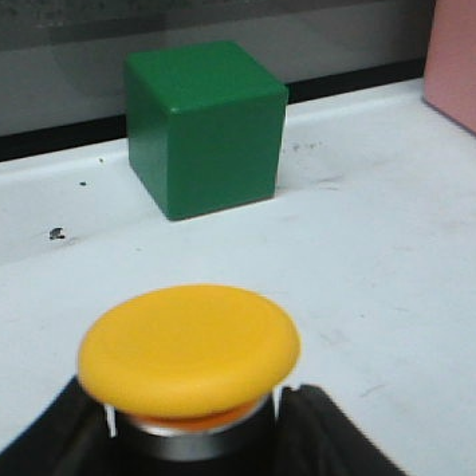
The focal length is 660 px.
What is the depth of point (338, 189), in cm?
28.9
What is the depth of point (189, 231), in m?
0.262
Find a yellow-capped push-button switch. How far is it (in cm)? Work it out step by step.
Position in the image: (185, 350)
Edges: (78, 365), (298, 338)
Span in the image = sqrt((298 - 78)^2 + (365 - 338)^2) = 222 px
Real span ≈ 3.6 cm
Depth = focal length * real span / span in the image = 660 * 3.6 / 222 = 10.7 cm
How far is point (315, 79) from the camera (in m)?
0.344
